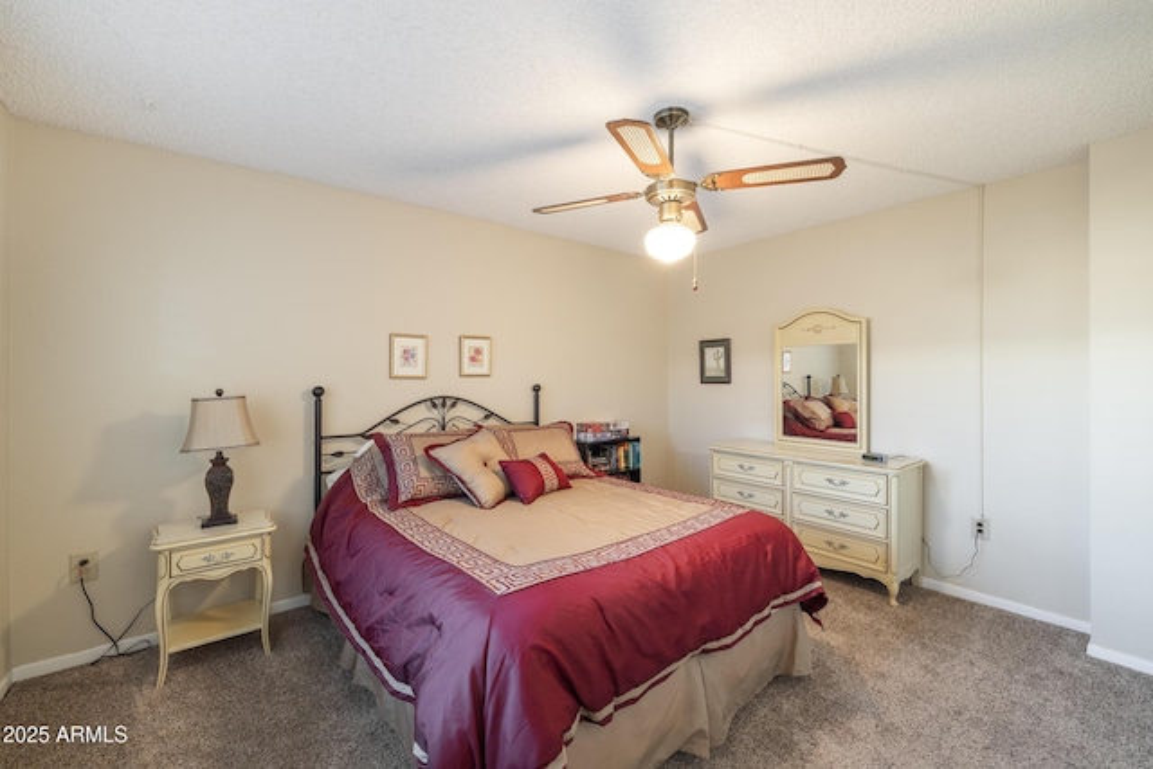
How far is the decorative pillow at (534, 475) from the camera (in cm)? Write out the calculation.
Edge pixels: (511, 491), (563, 470)
True size ≈ 30.8 cm
Apparent size = √((563 − 511)² + (491 − 470)²) = 56 px
Focal length ≈ 500 px
Distance = focal length × true size ÷ apparent size = 500 × 30.8 ÷ 56 = 275.0 cm
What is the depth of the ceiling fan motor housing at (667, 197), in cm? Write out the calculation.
Edge pixels: (645, 199), (696, 199)
True size ≈ 21.2 cm
Apparent size = 696 − 645 = 51 px
Distance = focal length × true size ÷ apparent size = 500 × 21.2 ÷ 51 = 207.8 cm
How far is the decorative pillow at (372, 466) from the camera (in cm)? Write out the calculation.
Edge pixels: (371, 438), (386, 500)
True size ≈ 34.8 cm
Apparent size = √((386 − 371)² + (500 − 438)²) = 64 px
Distance = focal length × true size ÷ apparent size = 500 × 34.8 ÷ 64 = 271.9 cm
